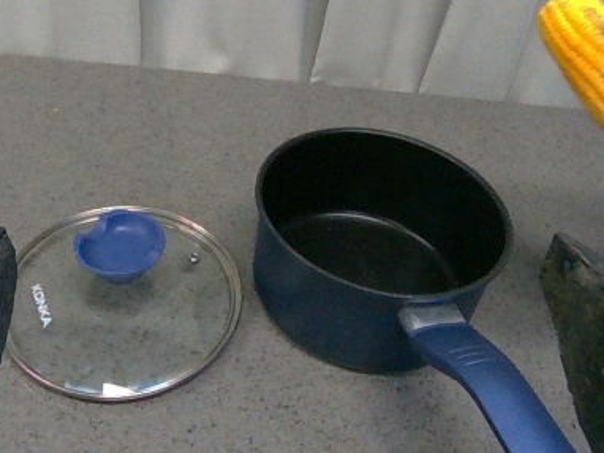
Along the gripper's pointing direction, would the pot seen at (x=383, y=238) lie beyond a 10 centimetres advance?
Yes
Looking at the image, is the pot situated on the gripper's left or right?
Right
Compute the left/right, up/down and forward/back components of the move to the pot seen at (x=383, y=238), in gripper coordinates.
12.6 centimetres to the right; 25.8 centimetres down; 32.1 centimetres forward
